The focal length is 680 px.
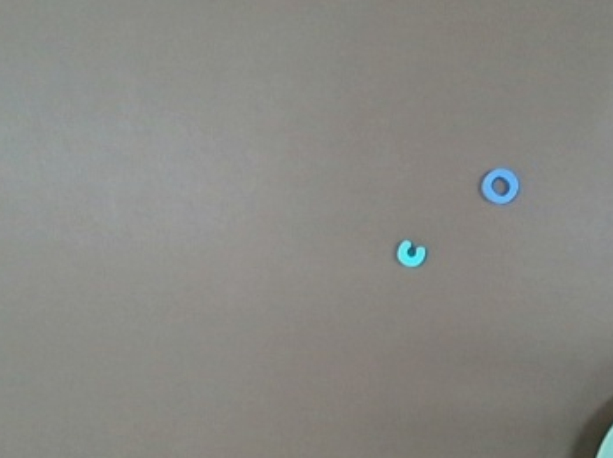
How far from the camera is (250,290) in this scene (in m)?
0.64

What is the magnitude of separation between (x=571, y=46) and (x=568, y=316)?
10.18 inches

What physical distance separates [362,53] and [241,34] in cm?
11.5

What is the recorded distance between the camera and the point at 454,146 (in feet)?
2.10

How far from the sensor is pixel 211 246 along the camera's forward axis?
64.6 cm

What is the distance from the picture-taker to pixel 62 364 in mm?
648

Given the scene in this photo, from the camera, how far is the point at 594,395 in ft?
2.07

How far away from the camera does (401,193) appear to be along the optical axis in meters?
0.64

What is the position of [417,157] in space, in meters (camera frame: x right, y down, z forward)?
(0.105, -0.068, 0.641)

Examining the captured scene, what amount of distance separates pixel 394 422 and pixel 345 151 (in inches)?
10.23

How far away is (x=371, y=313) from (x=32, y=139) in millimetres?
357

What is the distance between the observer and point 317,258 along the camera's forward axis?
64.3cm

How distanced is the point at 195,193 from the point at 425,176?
0.712ft

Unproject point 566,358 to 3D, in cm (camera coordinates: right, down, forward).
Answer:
(24.8, 12.4, 63.3)

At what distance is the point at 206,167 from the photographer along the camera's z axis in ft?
2.12

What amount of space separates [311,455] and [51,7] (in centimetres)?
48.7

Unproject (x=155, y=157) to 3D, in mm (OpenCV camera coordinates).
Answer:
(-141, -67, 649)

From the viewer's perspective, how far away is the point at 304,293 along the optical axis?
64.2 centimetres
